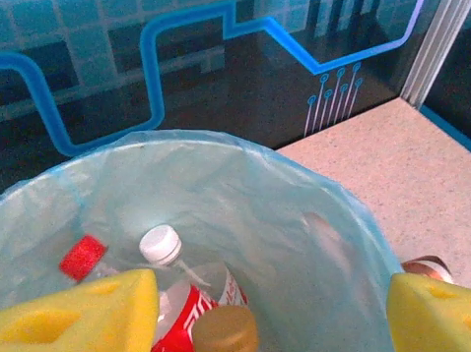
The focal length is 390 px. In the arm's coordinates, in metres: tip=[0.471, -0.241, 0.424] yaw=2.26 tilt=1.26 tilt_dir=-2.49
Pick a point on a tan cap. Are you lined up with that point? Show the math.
Tan cap: at (225, 334)
Going straight down, the gripper lands: below the image
Offset right in the image ≈ -0.011 m
Offset up in the image ≈ 0.040 m
Image right, in the arm's axes = (cos(yaw), sin(yaw)) = (cos(2.26), sin(2.26)) = (-0.636, 0.772)
Image up, in the arm's axes = (-sin(yaw), cos(yaw)) = (-0.772, -0.636)
Move = offset right * image right + offset up * image up = -0.011 * (-0.636, 0.772) + 0.040 * (-0.772, -0.636) = (-0.024, -0.034) m
Target = tip + move = (0.471, -0.241) + (-0.024, -0.034) = (0.447, -0.275) m
Distance to move = sqrt((-0.024)^2 + (-0.034)^2) = 0.042 m
Lined up (within 0.02 m)? 0.042 >= 0.02, so no
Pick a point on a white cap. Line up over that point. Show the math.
White cap: at (160, 244)
Going straight down, the gripper lands: below the image
Offset right in the image ≈ -0.071 m
Offset up in the image ≈ 0.127 m
Image right, in the arm's axes = (cos(yaw), sin(yaw)) = (cos(2.26), sin(2.26)) = (-0.636, 0.772)
Image up, in the arm's axes = (-sin(yaw), cos(yaw)) = (-0.772, -0.636)
Move = offset right * image right + offset up * image up = -0.071 * (-0.636, 0.772) + 0.127 * (-0.772, -0.636) = (-0.053, -0.136) m
Target = tip + move = (0.471, -0.241) + (-0.053, -0.136) = (0.418, -0.377) m
Distance to move = sqrt((-0.053)^2 + (-0.136)^2) = 0.146 m
Lined up before the move (within 0.02 m)? 0.146 >= 0.02, so no
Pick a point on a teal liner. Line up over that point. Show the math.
Teal liner: at (247, 147)
Going straight down, the gripper lands: below the image
Offset right in the image ≈ -0.007 m
Offset up in the image ≈ 0.149 m
Image right, in the arm's axes = (cos(yaw), sin(yaw)) = (cos(2.26), sin(2.26)) = (-0.636, 0.772)
Image up, in the arm's axes = (-sin(yaw), cos(yaw)) = (-0.772, -0.636)
Move = offset right * image right + offset up * image up = -0.007 * (-0.636, 0.772) + 0.149 * (-0.772, -0.636) = (-0.111, -0.100) m
Target = tip + move = (0.471, -0.241) + (-0.111, -0.100) = (0.360, -0.341) m
Distance to move = sqrt((-0.111)^2 + (-0.100)^2) = 0.149 m
Lined up before the move (within 0.02 m)? 0.149 >= 0.02, so no
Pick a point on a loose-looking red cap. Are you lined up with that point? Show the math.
Loose-looking red cap: at (82, 257)
Going straight down, the gripper lands: below the image
Offset right in the image ≈ -0.115 m
Offset up in the image ≈ 0.092 m
Image right, in the arm's axes = (cos(yaw), sin(yaw)) = (cos(2.26), sin(2.26)) = (-0.636, 0.772)
Image up, in the arm's axes = (-sin(yaw), cos(yaw)) = (-0.772, -0.636)
Move = offset right * image right + offset up * image up = -0.115 * (-0.636, 0.772) + 0.092 * (-0.772, -0.636) = (0.002, -0.147) m
Target = tip + move = (0.471, -0.241) + (0.002, -0.147) = (0.473, -0.388) m
Distance to move = sqrt(0.002^2 + (-0.147)^2) = 0.147 m
Lined up (within 0.02 m)? 0.147 >= 0.02, so no
